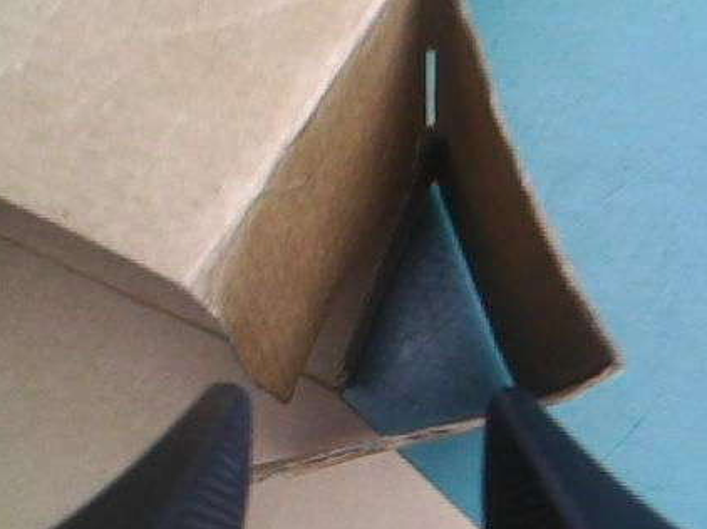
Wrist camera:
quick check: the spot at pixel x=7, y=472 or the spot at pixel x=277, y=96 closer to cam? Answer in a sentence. The spot at pixel x=277, y=96 is in front.
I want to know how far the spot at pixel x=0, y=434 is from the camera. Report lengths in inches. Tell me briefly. About 14.2 inches.
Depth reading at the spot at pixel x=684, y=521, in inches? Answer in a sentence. The camera is 13.2 inches from the spot at pixel x=684, y=521.
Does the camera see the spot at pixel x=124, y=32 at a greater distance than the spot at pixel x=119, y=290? No
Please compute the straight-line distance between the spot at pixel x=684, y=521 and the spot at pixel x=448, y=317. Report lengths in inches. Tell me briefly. Approximately 4.8 inches.
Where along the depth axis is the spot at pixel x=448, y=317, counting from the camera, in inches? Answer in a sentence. Its depth is about 13.4 inches.
